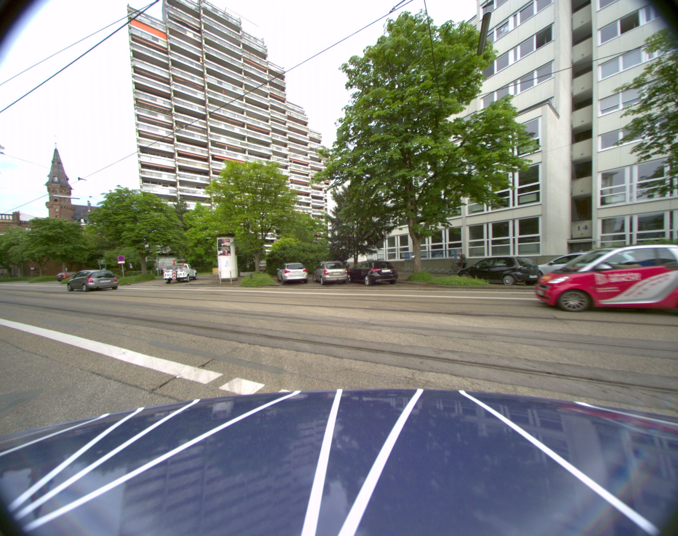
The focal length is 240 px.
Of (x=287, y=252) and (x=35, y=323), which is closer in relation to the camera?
(x=35, y=323)

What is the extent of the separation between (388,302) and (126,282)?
2832 centimetres

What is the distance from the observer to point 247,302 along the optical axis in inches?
392

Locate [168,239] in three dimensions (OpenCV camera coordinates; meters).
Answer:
(-20.68, -3.73, 28.58)

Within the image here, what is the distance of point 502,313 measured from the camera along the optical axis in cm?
632

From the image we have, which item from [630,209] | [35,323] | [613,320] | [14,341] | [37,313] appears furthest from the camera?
[630,209]

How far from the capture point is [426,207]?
527 inches

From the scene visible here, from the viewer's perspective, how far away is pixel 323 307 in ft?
26.8

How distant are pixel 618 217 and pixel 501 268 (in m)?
16.4

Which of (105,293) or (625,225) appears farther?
(625,225)

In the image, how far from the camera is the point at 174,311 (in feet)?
28.1

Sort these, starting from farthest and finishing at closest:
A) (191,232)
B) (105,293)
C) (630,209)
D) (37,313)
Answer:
(191,232) → (630,209) → (105,293) → (37,313)

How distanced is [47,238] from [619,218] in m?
70.9

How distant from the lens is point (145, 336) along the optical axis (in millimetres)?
5525

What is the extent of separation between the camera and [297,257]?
2342cm

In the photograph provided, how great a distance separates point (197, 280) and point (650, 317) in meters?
30.7

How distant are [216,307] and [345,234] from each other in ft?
38.8

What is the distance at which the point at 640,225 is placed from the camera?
58.5 ft

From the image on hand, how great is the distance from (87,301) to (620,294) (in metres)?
20.1

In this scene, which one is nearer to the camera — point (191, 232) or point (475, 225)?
point (475, 225)

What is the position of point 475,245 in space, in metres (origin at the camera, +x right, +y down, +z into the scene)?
(12.33, -2.26, 21.71)

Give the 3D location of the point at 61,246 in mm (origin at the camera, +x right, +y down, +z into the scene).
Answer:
(-45496, -3925, 38894)

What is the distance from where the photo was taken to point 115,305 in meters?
10.6
